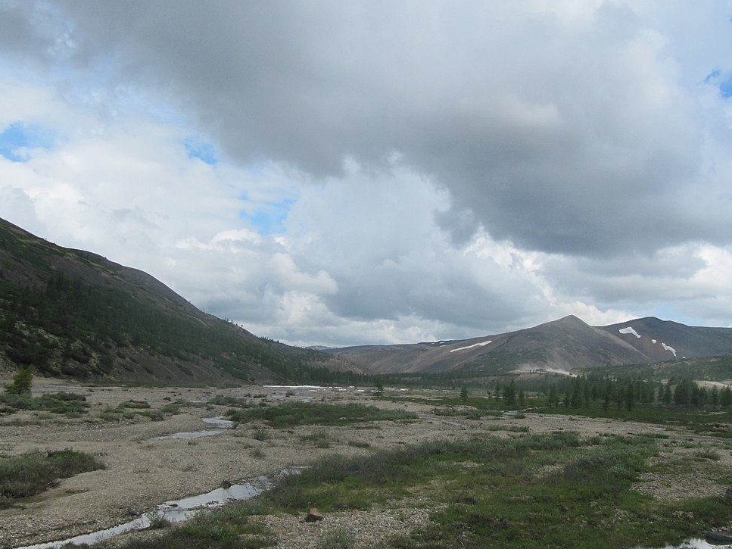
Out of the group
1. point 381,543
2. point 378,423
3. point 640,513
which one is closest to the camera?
point 381,543

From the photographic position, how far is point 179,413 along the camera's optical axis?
64.7 m

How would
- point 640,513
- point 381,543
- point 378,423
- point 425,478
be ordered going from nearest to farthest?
point 381,543, point 640,513, point 425,478, point 378,423

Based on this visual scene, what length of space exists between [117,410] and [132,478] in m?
33.0

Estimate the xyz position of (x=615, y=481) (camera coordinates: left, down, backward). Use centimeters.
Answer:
(-1571, 1310, -3205)

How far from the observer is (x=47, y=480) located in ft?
88.8

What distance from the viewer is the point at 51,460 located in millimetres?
30673

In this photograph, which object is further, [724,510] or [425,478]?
[425,478]

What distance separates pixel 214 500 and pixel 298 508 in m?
5.05

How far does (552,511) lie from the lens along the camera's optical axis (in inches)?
998

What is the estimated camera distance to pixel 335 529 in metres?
21.4

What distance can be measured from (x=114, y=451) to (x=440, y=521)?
2463 cm

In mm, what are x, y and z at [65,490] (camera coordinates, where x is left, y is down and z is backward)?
(14699, 10654, -25915)

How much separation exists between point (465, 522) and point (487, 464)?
15.6 metres

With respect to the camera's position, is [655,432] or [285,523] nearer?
[285,523]

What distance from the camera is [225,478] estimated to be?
31.6 m

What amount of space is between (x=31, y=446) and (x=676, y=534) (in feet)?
126

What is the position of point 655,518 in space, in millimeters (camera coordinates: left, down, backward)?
(-14275, 12045, -24824)

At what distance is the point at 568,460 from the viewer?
126ft

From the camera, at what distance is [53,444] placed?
122ft

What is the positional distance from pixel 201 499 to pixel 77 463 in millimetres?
9202

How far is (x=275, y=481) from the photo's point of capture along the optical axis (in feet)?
103

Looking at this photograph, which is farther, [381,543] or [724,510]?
[724,510]
